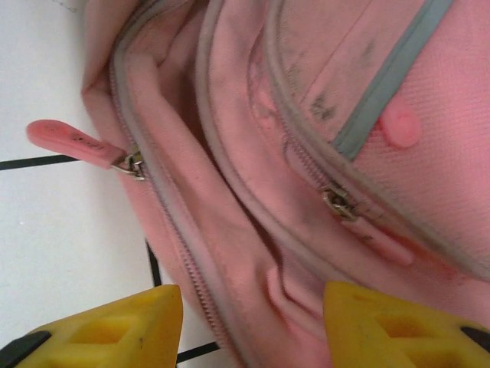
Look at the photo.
Is it true that the pink zip puller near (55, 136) is anywhere but the left half of the image? no
Turning the picture 90 degrees clockwise into portrait, which half would hold the pink zip puller, the top or bottom? top
